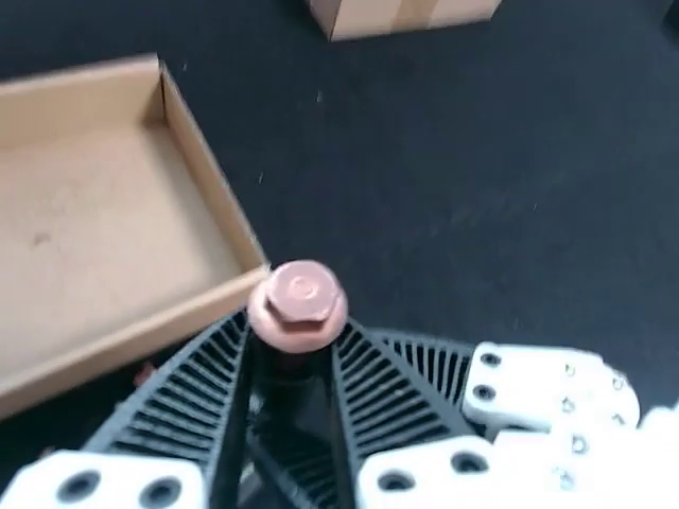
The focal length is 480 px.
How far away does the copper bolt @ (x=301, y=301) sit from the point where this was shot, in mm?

106

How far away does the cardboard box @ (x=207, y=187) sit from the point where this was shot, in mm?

269

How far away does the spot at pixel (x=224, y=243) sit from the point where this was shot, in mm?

270

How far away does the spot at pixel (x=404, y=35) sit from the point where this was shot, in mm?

379

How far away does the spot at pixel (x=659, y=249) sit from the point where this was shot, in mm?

346

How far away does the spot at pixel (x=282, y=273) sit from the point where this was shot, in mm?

109

